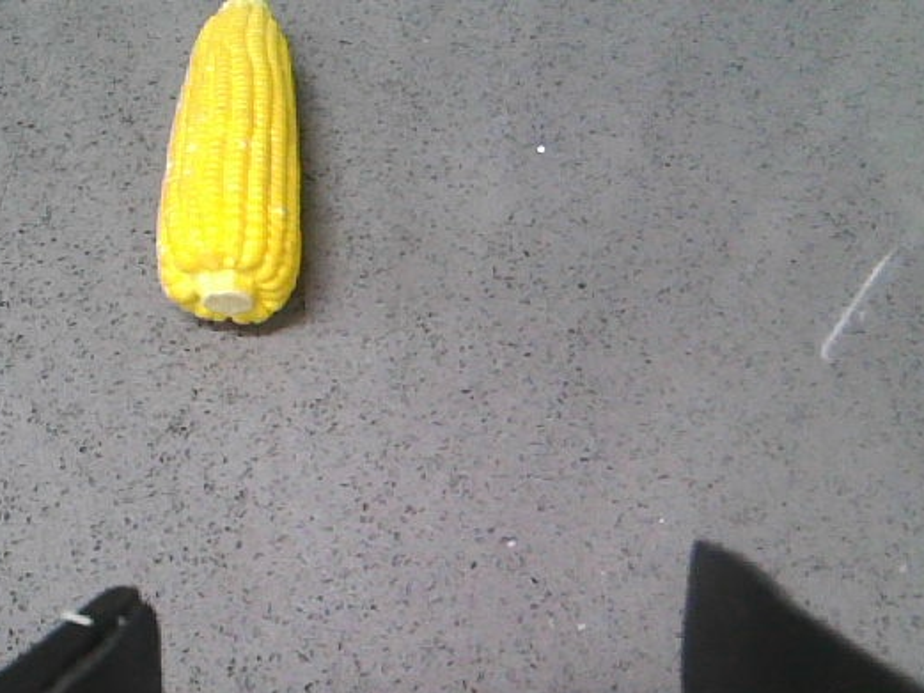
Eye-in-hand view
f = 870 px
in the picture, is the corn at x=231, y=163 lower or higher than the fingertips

higher

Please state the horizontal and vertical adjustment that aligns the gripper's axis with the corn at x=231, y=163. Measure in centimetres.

7.0 to the left, 4.1 up

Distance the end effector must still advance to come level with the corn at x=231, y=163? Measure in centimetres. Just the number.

22.9

